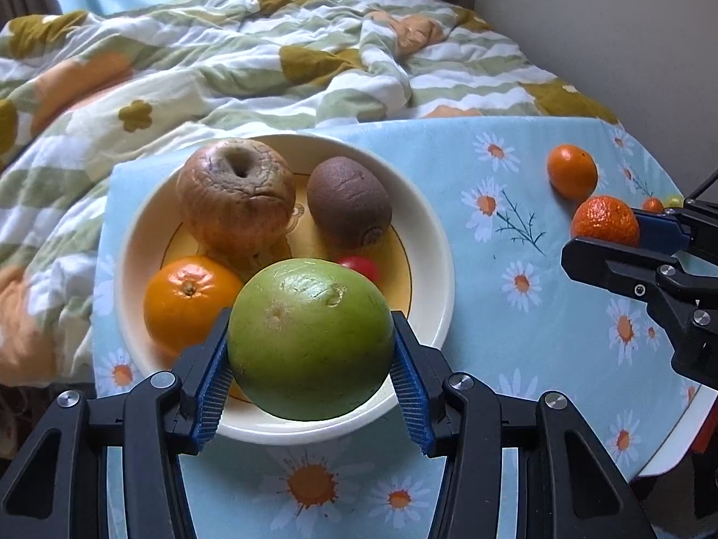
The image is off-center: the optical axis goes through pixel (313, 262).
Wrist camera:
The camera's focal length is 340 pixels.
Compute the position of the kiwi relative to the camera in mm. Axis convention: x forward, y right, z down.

(197, 21, -14)

